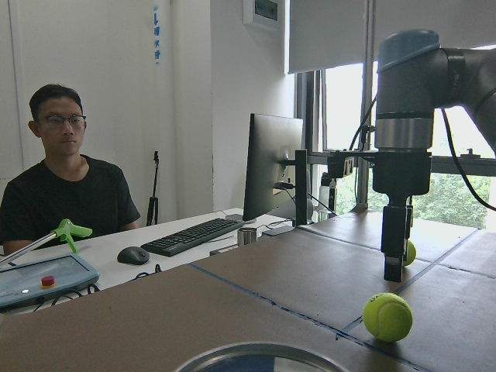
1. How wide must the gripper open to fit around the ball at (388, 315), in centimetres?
7 centimetres
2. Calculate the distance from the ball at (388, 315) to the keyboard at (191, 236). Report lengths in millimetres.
910 millimetres
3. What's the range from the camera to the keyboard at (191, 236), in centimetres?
131 centimetres
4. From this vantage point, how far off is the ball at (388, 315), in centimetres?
50 centimetres
